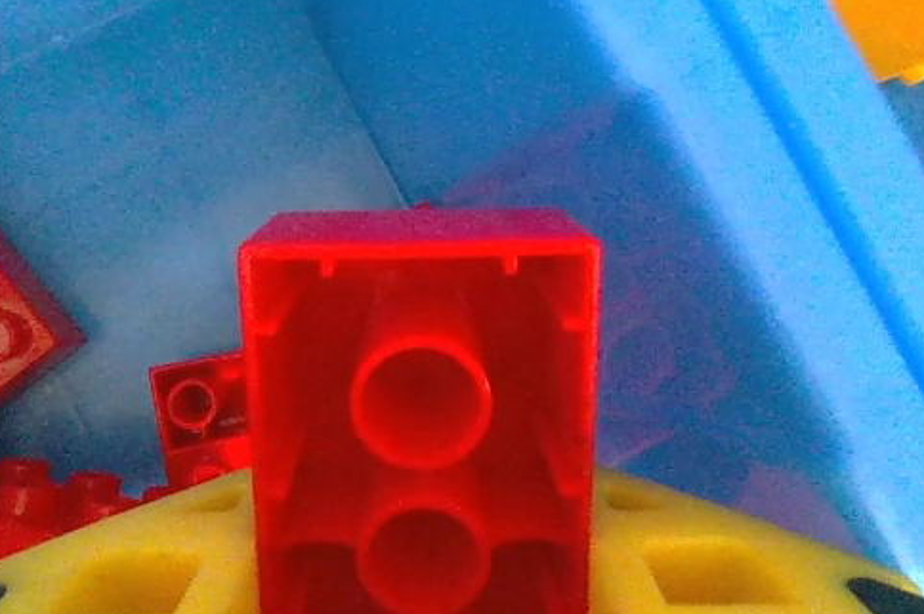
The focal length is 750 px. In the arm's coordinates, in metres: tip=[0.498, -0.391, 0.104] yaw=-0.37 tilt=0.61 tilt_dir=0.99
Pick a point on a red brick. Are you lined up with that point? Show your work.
Red brick: at (419, 454)
Where the gripper would land, going straight down: (418, 507)
Error right in the picture ≈ -0.004 m
Error up in the picture ≈ 0.011 m
Picture right, in the arm's axes = (cos(yaw), sin(yaw)) = (cos(-0.37), sin(-0.37)) = (0.932, -0.362)
Picture up, in the arm's axes = (-sin(yaw), cos(yaw)) = (0.362, 0.932)
Move = error right × picture right + error up × picture up = -0.004 × (0.932, -0.362) + 0.011 × (0.362, 0.932) = (0.000, 0.012) m
Target = tip + move = (0.498, -0.391) + (0.000, 0.012) = (0.498, -0.379) m
Length of the move = √(0.000² + 0.012²) = 0.012 m
Lined up (within 0.02 m)? 0.012 < 0.02, so yes
